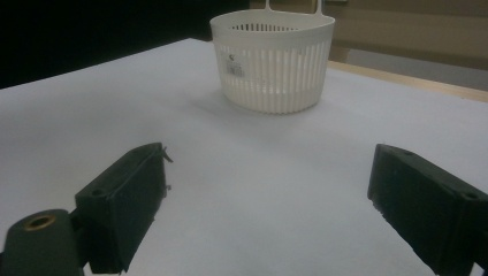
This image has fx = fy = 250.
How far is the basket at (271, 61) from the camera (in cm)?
31.0
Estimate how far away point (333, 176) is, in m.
0.229
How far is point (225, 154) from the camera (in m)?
0.260
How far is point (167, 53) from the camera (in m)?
0.531
